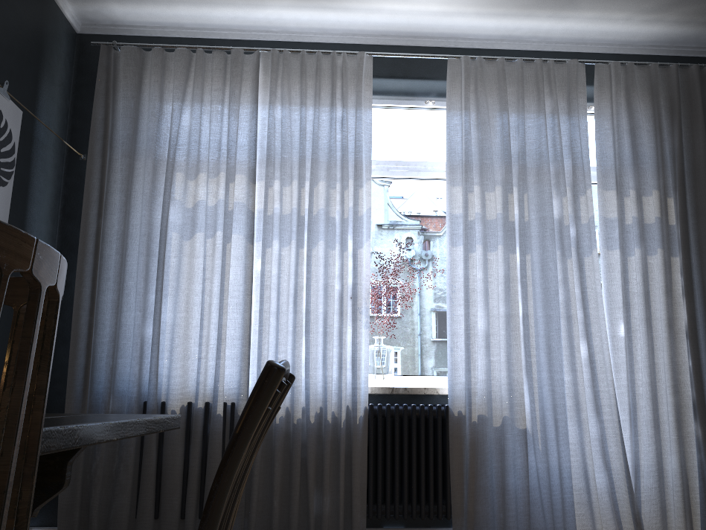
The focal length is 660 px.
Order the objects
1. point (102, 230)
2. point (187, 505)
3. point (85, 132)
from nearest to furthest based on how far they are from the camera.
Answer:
point (187, 505) < point (102, 230) < point (85, 132)

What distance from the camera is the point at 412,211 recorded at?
13.6 feet

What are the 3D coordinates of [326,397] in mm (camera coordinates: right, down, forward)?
(-138, 703, 3480)

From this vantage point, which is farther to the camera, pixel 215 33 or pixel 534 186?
pixel 215 33

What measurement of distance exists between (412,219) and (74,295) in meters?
2.05

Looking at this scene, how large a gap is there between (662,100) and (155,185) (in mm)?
3000

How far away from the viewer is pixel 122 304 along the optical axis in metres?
3.61

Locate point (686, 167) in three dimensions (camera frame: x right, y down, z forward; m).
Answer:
(1.96, -0.57, 3.88)

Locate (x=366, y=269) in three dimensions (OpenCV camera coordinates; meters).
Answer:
(0.08, 0.02, 3.68)

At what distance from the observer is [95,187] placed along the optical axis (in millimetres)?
3708

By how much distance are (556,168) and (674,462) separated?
174 cm

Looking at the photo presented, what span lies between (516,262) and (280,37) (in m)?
2.00

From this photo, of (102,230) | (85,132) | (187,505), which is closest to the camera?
(187,505)

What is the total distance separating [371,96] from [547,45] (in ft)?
4.00

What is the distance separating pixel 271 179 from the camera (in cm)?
371

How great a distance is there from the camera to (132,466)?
3416mm

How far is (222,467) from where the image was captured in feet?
2.80

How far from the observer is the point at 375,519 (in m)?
3.57

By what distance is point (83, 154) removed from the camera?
3926 mm

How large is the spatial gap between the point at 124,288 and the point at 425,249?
1.79 meters

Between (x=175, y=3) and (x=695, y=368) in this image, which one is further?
(x=175, y=3)

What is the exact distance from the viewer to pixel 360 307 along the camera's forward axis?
3.60 metres

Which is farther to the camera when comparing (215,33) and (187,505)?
(215,33)
